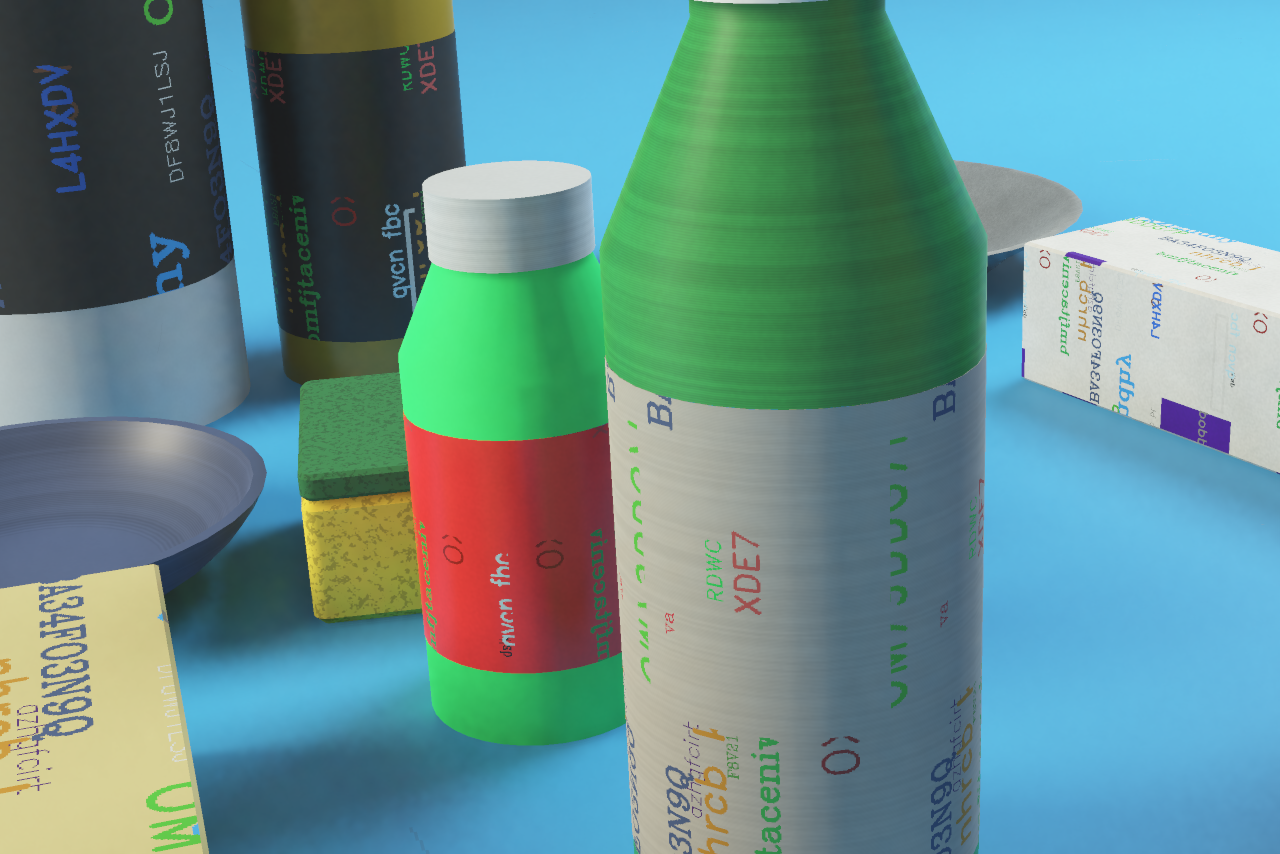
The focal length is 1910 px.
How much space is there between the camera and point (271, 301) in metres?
0.64

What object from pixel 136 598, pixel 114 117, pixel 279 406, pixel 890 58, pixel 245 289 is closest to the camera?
pixel 890 58

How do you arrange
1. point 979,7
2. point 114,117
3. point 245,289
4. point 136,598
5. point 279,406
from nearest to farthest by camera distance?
point 136,598 < point 114,117 < point 279,406 < point 245,289 < point 979,7

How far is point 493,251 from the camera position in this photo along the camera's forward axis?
328 millimetres

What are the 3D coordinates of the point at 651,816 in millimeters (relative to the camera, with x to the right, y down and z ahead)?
(2, 58, 282)

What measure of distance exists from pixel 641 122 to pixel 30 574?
518 millimetres

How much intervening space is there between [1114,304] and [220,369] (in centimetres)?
24.3

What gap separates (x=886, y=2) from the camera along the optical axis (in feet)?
4.01

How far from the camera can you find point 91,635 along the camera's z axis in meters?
0.32

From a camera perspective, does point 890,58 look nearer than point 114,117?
Yes

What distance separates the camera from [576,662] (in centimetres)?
34.9

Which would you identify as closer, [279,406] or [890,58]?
[890,58]

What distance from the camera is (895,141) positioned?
0.805 ft

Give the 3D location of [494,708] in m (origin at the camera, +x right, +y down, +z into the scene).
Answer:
(-0.027, 0.052, 0.353)

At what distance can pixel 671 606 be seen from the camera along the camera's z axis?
0.26 meters

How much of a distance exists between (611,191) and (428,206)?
17.24 inches

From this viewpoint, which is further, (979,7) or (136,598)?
(979,7)

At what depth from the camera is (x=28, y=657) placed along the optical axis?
309 millimetres

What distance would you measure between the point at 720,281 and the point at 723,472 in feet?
0.09

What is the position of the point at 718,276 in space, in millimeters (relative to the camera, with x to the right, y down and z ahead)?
(10, -19, 243)

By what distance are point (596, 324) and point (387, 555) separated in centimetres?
9.1

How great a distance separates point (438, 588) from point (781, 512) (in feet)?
0.38

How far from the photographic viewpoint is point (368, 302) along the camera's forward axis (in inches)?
21.24
